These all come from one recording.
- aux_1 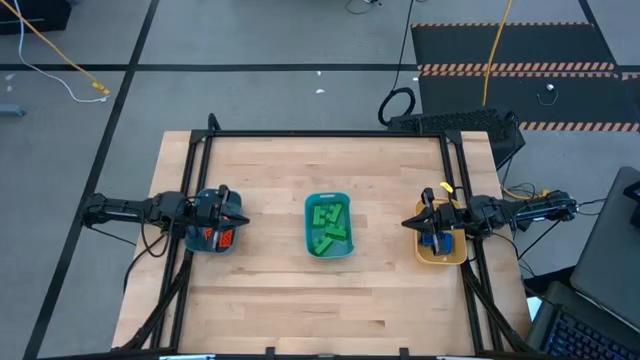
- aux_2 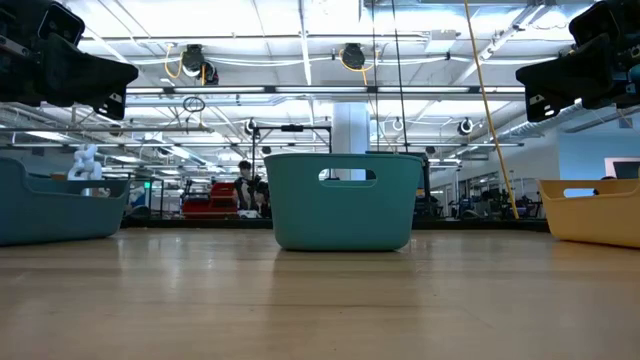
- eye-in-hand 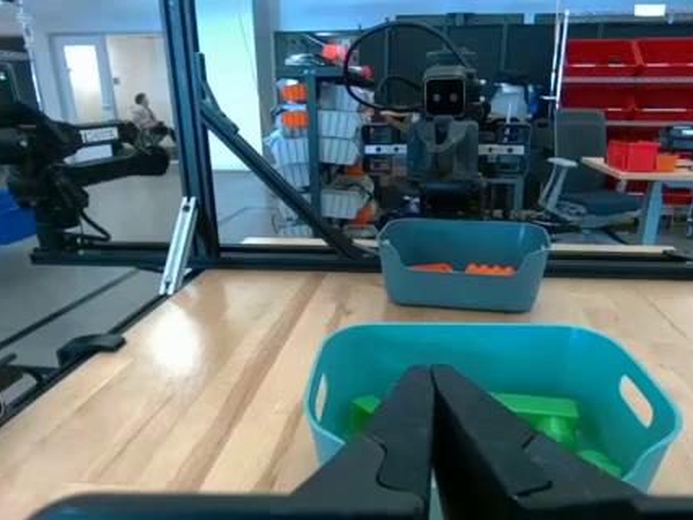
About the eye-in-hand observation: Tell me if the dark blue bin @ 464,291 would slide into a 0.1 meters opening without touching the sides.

nope

